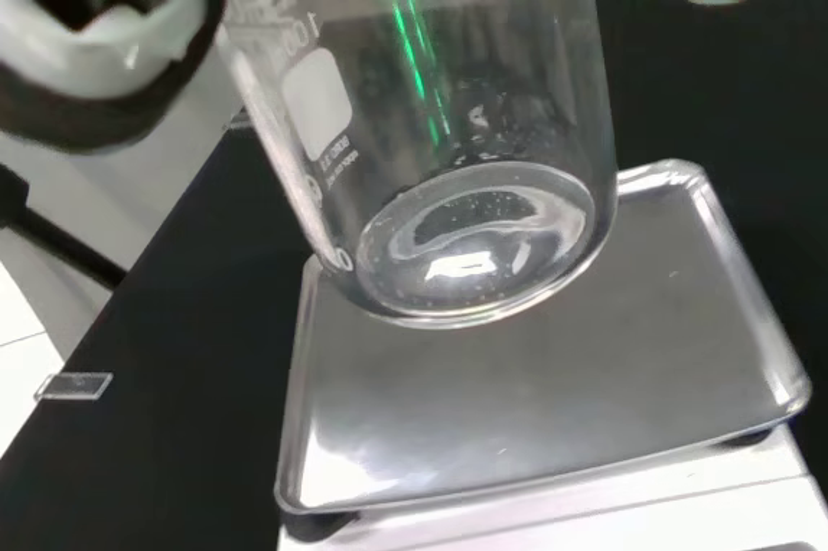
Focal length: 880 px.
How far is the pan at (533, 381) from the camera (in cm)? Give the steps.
Real span ≈ 18.9 cm
Opposite edges: (286, 413), (758, 282)
Span in pixels = √((758 - 286)² + (413 - 282)²) = 490 px
Depth = focal length · real span / span in pixels = 880 · 18.9 / 490 = 33.9 cm
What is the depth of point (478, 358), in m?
0.350
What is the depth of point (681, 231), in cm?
37.3
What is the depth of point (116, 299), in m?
0.566
